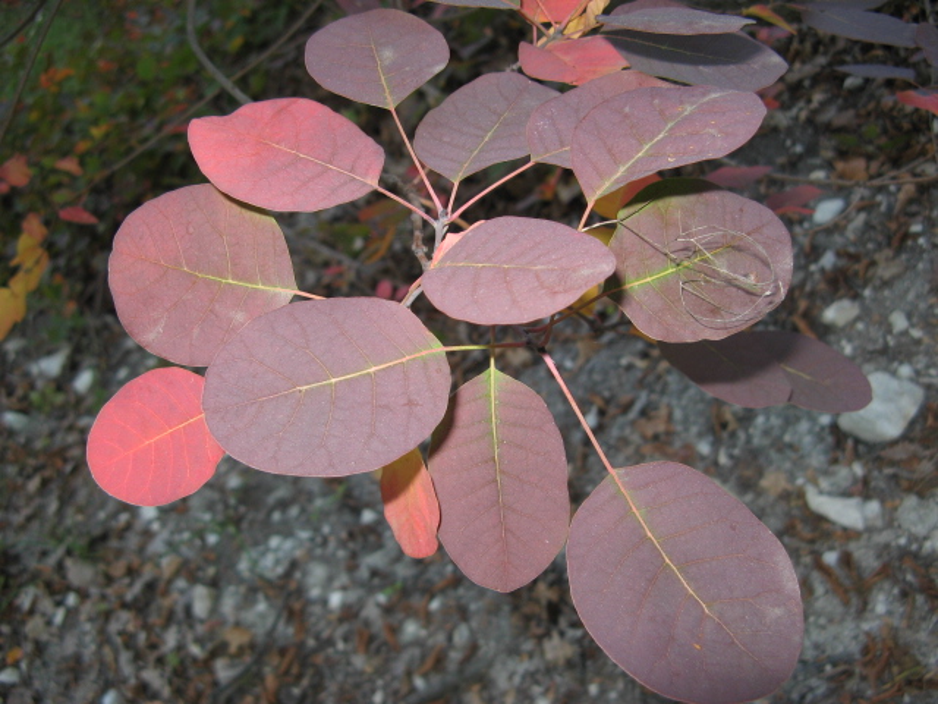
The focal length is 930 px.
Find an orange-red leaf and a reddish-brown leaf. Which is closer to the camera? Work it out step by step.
Orange-red leaf: at (154, 440), depth: about 25.5 cm
Reddish-brown leaf: at (326, 386), depth: about 22.9 cm
Comparison: 22.9 < 25.5
Closer to the camera: reddish-brown leaf
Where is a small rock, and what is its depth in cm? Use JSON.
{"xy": [884, 409], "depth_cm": 49.7}
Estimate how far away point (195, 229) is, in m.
0.254
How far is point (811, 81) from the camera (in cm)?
59.2
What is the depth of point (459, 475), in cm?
26.0
